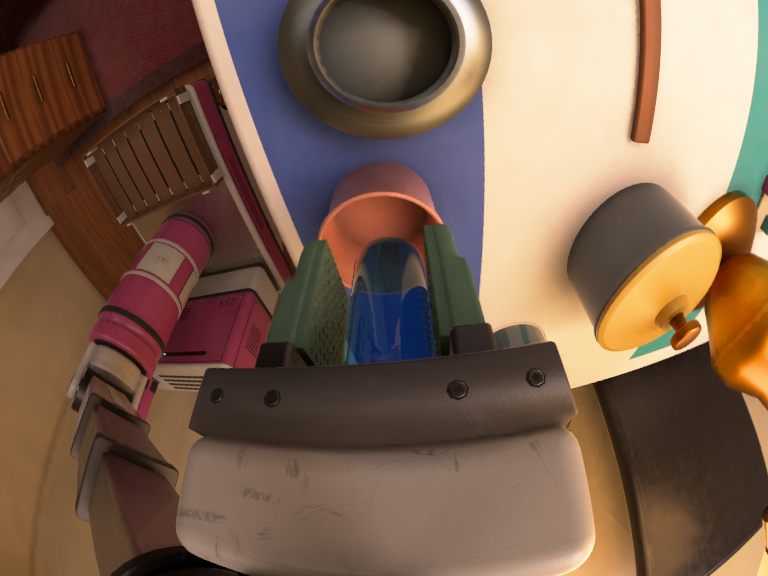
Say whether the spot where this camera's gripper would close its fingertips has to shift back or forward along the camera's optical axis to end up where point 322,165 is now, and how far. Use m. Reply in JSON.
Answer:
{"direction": "forward", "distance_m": 0.075}

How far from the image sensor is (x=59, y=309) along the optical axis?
1.131 m

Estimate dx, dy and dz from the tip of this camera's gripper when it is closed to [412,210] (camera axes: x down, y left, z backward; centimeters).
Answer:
(-5.2, -2.4, -10.2)

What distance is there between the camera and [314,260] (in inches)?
4.37

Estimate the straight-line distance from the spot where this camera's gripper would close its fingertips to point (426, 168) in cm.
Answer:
11.6

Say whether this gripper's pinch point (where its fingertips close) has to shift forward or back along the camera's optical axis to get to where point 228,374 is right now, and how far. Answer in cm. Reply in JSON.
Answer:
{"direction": "back", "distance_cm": 5.9}

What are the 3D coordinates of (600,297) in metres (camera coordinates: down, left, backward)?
(0.008, -0.191, -0.218)

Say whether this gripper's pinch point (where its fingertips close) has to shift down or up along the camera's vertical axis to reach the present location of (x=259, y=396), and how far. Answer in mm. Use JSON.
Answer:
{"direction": "down", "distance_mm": 36}

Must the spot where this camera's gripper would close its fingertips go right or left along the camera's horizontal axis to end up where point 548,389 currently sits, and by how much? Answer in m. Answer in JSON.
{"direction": "right", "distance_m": 0.036}

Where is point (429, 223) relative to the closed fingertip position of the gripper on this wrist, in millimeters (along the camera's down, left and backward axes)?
(-41, -36, -98)

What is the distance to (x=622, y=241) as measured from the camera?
0.195m

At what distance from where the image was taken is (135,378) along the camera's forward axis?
0.555m

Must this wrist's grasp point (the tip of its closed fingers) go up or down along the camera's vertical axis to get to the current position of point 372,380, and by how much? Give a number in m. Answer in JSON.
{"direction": "down", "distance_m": 0.030}

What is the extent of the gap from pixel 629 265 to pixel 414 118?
0.652 feet

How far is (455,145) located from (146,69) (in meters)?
1.242

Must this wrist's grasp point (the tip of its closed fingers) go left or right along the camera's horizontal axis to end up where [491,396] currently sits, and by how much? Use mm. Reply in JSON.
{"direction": "right", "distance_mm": 23}

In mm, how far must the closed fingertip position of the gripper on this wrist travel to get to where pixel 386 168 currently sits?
99

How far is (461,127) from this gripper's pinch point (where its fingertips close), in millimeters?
129

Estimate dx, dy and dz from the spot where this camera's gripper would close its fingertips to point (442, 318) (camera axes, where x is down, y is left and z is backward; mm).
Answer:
(18, -17, 48)

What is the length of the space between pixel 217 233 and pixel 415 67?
1.004 metres
